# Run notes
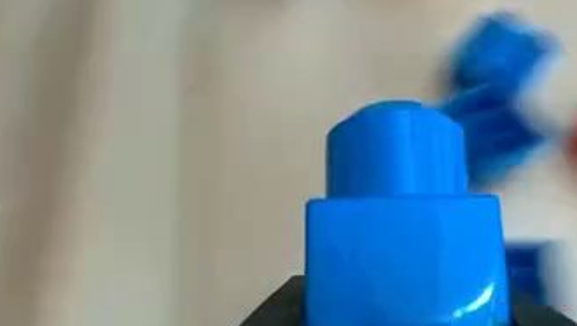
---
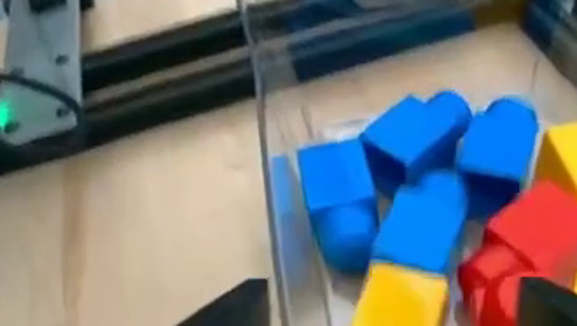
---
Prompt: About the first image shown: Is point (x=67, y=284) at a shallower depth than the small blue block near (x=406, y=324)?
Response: no

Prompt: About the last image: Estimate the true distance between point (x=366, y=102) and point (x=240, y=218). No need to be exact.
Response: around 0.11 meters

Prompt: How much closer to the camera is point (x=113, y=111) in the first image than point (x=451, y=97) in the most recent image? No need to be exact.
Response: 0.06 meters

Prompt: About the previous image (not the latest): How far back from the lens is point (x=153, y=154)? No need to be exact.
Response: around 0.22 meters

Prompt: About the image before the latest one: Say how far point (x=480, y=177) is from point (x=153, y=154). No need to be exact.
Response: around 0.12 meters

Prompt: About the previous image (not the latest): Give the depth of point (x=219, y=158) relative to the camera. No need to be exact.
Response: around 0.22 meters

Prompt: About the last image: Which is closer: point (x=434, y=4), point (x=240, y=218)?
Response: point (x=240, y=218)

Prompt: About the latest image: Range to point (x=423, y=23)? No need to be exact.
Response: around 0.36 meters

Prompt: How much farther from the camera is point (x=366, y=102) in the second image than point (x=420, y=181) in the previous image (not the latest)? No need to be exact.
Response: 0.25 meters

